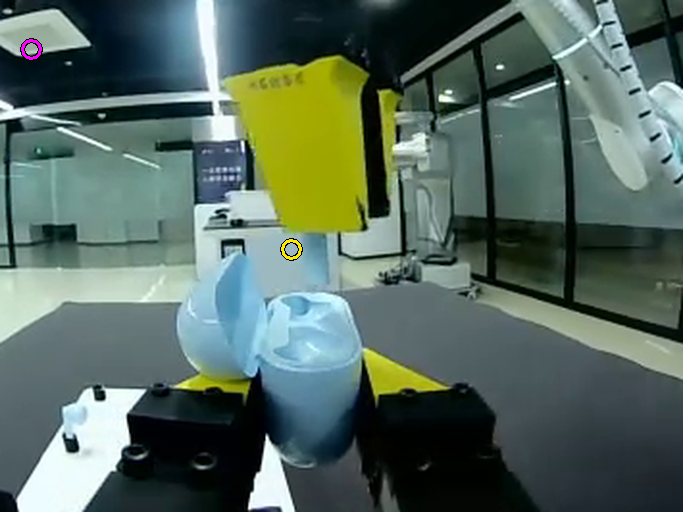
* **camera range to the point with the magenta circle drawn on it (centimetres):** 265
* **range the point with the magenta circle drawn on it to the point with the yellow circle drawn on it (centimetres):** 329
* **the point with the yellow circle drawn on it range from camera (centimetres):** 225
